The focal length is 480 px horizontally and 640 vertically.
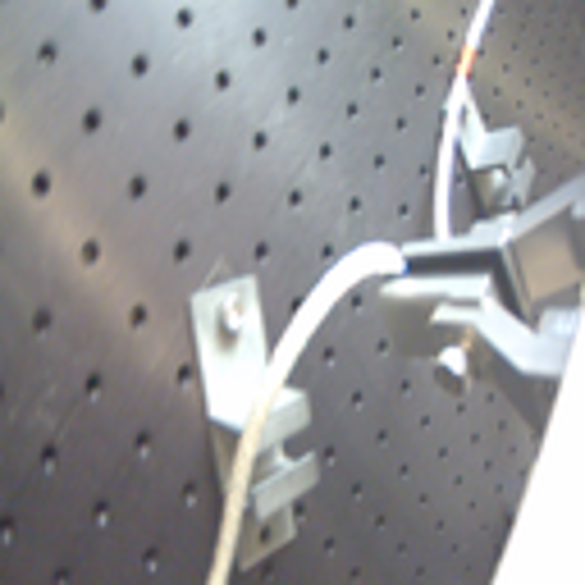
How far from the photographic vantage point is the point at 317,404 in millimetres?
214

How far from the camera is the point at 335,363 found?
220mm

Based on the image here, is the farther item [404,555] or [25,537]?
[404,555]

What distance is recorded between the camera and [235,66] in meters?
0.188

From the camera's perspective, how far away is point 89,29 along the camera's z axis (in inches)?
5.99

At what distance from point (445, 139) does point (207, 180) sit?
0.473 feet

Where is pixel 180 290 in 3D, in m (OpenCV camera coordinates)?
(-0.043, -0.002, 0.176)

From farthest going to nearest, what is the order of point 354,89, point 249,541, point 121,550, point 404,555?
point 404,555 → point 354,89 → point 249,541 → point 121,550

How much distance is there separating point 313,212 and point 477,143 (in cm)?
13.3

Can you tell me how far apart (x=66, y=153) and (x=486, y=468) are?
0.288 meters

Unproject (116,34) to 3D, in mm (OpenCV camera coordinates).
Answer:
(-66, -72, 158)

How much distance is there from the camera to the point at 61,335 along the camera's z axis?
150 millimetres

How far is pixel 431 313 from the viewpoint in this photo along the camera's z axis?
118mm

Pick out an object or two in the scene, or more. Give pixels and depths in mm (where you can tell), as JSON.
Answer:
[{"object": "cable", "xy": [281, 367]}, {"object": "slotted grey fixture", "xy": [239, 367], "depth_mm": 187}]

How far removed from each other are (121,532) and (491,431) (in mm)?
241

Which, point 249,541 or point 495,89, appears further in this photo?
point 495,89

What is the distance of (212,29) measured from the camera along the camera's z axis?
0.595 ft

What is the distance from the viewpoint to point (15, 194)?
140 millimetres
